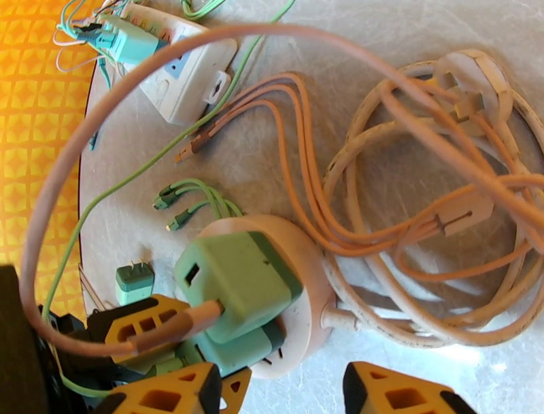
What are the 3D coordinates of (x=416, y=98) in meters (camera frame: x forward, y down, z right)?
(0.108, -0.055, 0.060)

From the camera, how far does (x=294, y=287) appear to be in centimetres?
12.9

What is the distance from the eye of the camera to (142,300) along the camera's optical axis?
128mm

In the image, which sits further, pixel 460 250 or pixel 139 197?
pixel 139 197

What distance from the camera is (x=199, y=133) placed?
22.1cm

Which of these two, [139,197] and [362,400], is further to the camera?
[139,197]

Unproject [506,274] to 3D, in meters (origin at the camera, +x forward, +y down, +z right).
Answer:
(0.101, 0.025, 0.107)

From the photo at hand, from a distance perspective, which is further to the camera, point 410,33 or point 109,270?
point 109,270

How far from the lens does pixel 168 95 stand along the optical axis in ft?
0.64

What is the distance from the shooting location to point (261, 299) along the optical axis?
0.365ft

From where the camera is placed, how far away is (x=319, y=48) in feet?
0.48

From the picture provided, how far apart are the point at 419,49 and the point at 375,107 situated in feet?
0.14

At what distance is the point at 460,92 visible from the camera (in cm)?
9.6

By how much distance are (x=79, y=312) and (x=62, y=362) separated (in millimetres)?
679

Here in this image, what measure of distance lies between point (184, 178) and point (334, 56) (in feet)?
0.52

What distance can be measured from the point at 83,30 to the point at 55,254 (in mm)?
539

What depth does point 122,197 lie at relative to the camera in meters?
0.33

